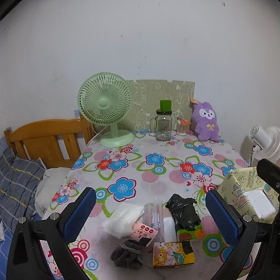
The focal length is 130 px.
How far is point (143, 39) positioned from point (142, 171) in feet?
2.068

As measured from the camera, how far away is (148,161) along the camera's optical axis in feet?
1.554

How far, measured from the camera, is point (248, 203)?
15.8 cm

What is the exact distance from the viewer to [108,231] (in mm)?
221

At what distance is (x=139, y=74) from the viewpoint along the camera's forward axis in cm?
62.2

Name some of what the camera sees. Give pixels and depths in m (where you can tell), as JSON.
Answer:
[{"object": "black bag roll", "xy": [183, 213], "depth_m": 0.221}, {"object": "white soft pack", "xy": [122, 219], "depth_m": 0.237}, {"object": "plaid pillow", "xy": [12, 183]}, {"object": "green cup", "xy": [165, 105], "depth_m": 0.558}, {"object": "cartoon-print tissue pack", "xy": [173, 253], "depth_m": 0.160}, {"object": "green desk fan", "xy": [107, 112], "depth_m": 0.483}]

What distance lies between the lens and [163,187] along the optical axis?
0.352m

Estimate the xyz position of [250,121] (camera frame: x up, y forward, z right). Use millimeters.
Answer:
(151, 683, 767)

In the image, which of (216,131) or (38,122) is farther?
(38,122)

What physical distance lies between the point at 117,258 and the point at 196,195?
0.253m

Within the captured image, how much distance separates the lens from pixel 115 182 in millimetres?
381

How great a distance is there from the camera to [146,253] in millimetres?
185

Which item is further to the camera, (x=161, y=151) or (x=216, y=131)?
(x=216, y=131)

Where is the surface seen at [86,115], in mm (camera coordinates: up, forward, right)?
(101, 505, -218)

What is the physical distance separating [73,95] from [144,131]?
1.532 feet

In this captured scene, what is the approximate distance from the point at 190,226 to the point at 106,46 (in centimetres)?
79.4

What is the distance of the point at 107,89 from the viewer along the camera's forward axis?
44.6 cm

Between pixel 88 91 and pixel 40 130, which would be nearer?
pixel 88 91
